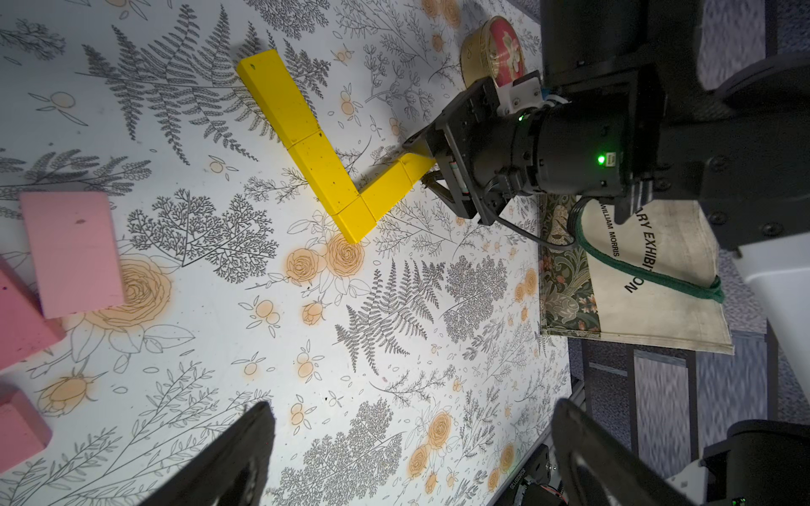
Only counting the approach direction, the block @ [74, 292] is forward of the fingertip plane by 6.0 cm.
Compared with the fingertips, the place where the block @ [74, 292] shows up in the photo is higher.
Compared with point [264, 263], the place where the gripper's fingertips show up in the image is lower.
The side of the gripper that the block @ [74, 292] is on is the left.
